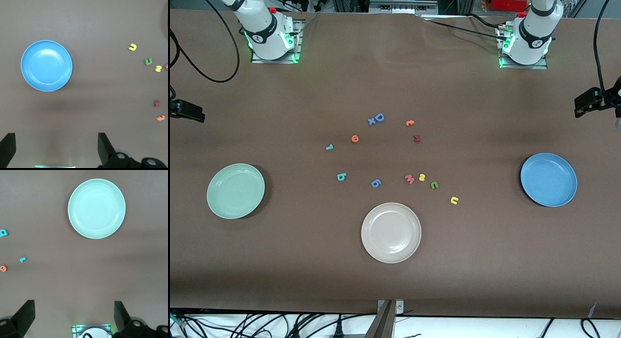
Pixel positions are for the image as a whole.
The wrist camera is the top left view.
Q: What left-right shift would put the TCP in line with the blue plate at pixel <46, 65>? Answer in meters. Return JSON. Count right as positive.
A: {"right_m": -0.068}
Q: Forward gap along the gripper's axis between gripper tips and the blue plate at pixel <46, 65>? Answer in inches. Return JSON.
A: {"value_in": 15.5}
